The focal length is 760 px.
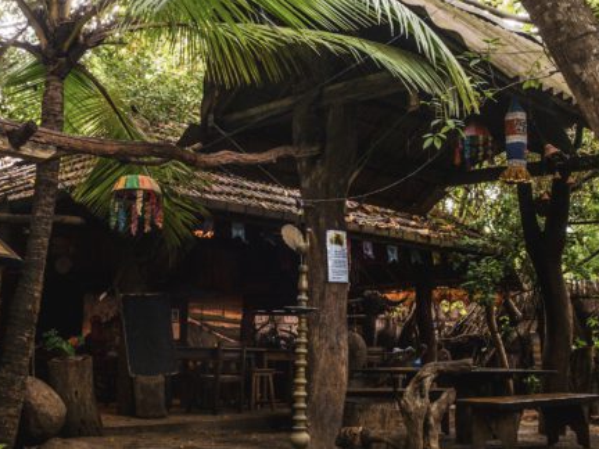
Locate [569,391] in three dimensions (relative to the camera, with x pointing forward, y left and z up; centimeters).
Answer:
(905, -321, -199)

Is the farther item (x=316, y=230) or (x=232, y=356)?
(x=232, y=356)

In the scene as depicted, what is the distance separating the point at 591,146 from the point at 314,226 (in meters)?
5.62

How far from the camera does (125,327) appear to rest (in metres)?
9.65

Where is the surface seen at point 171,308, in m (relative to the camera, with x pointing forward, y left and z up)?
(10.76, 1.78, -1.16)

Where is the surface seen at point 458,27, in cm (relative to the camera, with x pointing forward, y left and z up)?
(685, -144, 180)

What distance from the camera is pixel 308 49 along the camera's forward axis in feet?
23.8

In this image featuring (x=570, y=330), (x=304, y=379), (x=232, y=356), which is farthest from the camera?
(x=232, y=356)

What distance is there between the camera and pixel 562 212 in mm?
8823

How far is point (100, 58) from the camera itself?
13785 mm

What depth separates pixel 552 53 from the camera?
3.11 m

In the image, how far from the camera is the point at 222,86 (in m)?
8.15

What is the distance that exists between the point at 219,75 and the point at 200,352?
15.4ft

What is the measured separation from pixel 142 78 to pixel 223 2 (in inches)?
368

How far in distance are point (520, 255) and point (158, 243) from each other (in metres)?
4.91

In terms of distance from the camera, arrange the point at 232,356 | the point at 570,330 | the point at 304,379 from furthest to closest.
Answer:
1. the point at 232,356
2. the point at 570,330
3. the point at 304,379

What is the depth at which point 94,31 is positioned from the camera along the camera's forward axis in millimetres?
5749

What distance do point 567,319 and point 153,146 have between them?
575 cm

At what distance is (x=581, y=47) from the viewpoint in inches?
119

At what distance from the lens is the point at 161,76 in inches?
560

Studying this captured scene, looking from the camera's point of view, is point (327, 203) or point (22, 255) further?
point (22, 255)

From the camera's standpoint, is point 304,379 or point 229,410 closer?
point 304,379

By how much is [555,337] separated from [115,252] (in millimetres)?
5625
